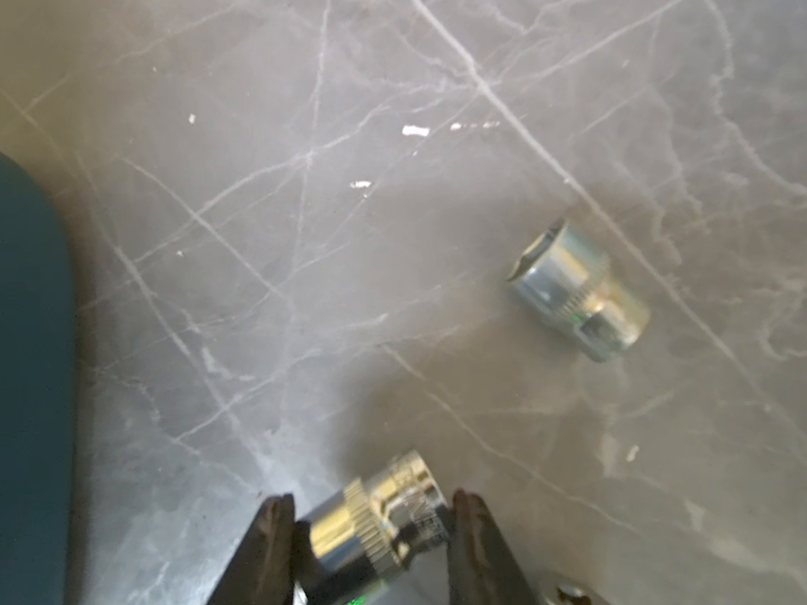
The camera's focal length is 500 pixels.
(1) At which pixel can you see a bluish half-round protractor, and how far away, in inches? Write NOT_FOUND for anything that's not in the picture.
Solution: NOT_FOUND
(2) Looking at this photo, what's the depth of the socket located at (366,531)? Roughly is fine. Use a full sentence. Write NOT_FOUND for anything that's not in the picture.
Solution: The camera sees the socket located at (366,531) at a depth of 3 inches.
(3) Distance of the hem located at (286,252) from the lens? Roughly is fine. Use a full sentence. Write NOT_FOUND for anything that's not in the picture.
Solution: NOT_FOUND
